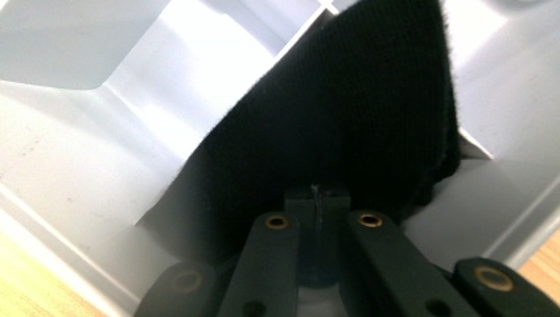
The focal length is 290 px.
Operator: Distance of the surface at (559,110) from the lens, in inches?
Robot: 2.8
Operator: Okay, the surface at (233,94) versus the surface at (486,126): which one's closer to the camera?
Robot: surface at (486,126)
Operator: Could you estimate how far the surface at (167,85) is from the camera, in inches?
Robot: 4.9
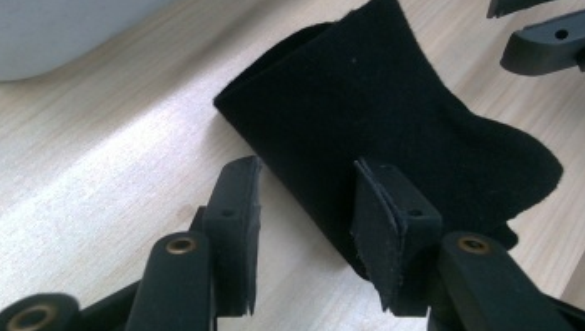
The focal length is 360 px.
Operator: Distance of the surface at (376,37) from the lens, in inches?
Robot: 3.5
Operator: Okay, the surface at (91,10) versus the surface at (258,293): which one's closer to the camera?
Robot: surface at (91,10)
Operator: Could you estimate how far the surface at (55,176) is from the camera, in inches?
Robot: 4.6
